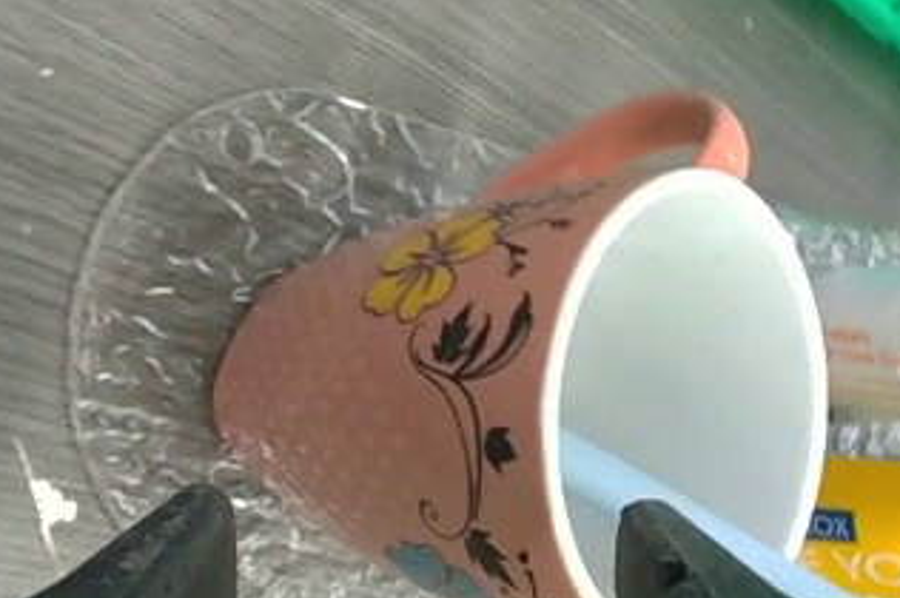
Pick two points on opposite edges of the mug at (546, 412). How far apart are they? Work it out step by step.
Actual span ~ 9.8 cm
Opposite edges: (327, 523), (808, 281)
Apparent span = sqrt((808 - 327)**2 + (523 - 281)**2) = 538 px
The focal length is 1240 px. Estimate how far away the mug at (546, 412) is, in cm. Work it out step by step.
Distance = focal length * actual span / apparent span = 1240 * 9.8 / 538 = 22.6 cm
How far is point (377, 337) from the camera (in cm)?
20.9
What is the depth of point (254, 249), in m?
0.268
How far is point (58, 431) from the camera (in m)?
0.238
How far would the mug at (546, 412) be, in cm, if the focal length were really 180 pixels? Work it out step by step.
Distance = focal length * actual span / apparent span = 180 * 9.8 / 538 = 3.3 cm
